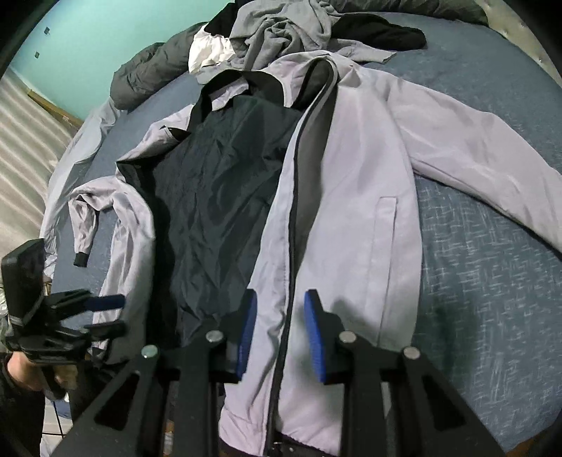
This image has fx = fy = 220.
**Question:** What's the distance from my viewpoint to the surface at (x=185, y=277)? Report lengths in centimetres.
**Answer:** Approximately 25 cm

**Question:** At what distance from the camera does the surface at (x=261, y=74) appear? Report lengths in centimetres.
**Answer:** Approximately 32 cm

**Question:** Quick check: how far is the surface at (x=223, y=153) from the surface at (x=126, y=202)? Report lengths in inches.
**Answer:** Approximately 10 in

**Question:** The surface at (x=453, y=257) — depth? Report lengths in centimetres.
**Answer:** Approximately 15 cm

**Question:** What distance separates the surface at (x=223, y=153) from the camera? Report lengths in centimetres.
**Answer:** Approximately 29 cm

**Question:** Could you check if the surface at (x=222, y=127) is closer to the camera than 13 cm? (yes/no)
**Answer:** No

